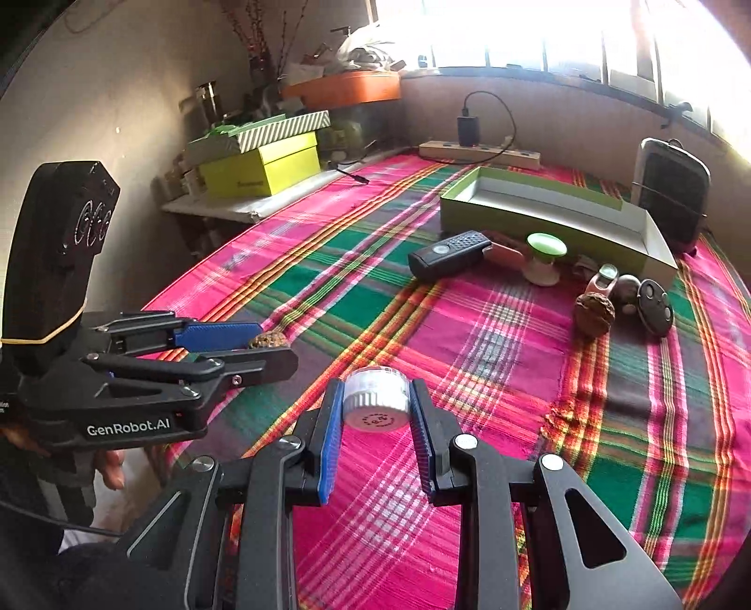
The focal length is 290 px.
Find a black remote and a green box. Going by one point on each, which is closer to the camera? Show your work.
Black remote: at (436, 261), depth ≈ 20.3 cm
Green box: at (267, 170), depth ≈ 44.6 cm
Compare the depths: 20.3 < 44.6
Answer: black remote
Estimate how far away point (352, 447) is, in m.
0.13
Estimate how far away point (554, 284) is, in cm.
19.8
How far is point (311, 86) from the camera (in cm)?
50.4
